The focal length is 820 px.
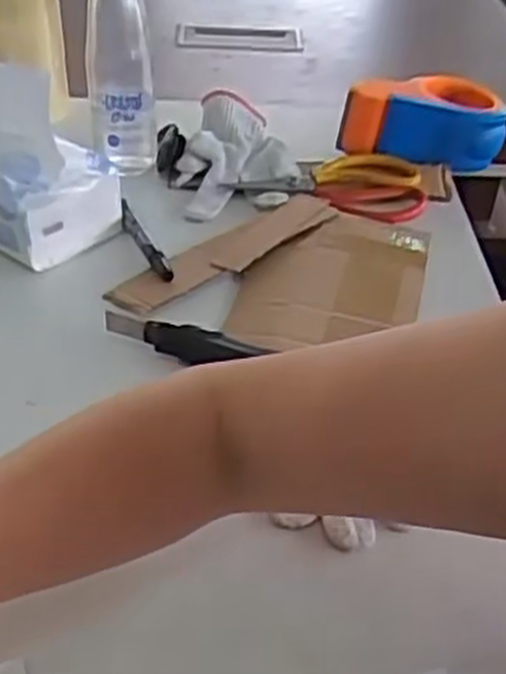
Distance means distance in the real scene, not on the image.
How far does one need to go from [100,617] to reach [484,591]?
20.6 centimetres

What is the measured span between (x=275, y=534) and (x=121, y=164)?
480 millimetres

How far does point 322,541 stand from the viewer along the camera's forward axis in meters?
0.458

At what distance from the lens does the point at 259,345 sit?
59.7 centimetres

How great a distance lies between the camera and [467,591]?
42.7 centimetres

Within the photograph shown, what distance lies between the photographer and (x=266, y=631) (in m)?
0.412

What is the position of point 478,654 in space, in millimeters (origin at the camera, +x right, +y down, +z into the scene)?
(118, 164, 404)

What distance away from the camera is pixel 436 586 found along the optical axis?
42.9cm

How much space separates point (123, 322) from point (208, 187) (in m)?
0.219

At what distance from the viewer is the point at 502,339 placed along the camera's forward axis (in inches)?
12.61

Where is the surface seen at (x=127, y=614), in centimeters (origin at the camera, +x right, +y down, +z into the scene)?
(-6.6, 14.5, 41.2)

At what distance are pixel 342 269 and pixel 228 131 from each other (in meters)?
0.226

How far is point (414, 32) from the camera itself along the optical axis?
123.5 cm

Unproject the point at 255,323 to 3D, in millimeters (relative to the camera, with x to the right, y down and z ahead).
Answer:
(1, -7, 615)

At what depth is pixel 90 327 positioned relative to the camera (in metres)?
0.633

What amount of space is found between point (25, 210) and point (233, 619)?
0.369 metres

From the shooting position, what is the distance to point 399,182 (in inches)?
31.41
